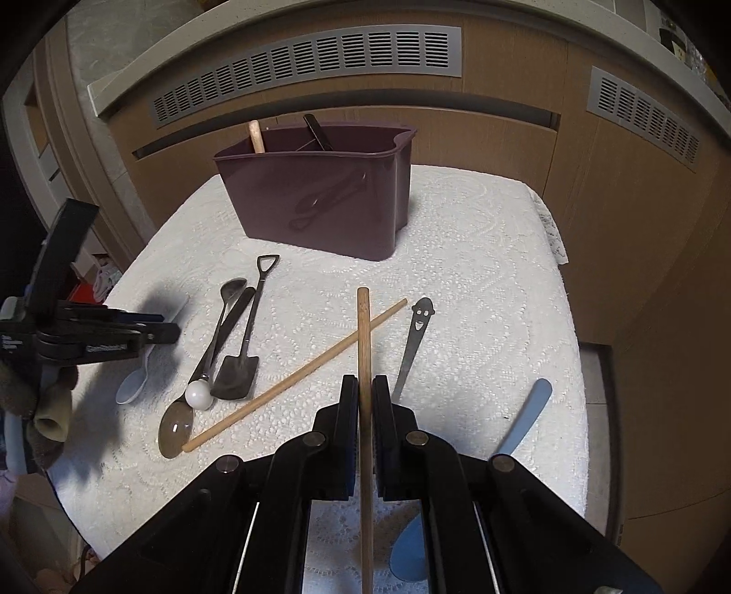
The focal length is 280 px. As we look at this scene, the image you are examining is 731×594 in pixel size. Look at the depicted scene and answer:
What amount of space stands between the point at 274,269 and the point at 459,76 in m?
0.348

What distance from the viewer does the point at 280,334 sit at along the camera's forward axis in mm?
215

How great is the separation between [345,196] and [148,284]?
267 millimetres

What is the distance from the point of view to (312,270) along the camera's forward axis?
0.256 meters

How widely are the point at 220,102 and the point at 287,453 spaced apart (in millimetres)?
540

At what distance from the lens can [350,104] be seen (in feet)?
1.125

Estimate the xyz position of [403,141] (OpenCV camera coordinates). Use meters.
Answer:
(0.030, -0.130, 0.188)

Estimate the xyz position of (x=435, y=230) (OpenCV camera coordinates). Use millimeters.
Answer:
(74, -84, 279)

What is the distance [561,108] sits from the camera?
0.801 ft

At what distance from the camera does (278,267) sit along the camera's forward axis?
0.264 meters

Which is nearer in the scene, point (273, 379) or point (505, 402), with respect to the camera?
point (505, 402)

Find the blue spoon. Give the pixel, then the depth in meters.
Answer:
(525, 422), 0.149 meters

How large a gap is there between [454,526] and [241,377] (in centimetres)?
18.3

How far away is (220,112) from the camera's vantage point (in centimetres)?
36.1

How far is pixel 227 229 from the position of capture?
0.320 meters

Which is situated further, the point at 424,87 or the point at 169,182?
the point at 169,182

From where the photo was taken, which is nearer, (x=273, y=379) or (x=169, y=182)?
(x=273, y=379)

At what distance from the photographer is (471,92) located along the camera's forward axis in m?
0.278
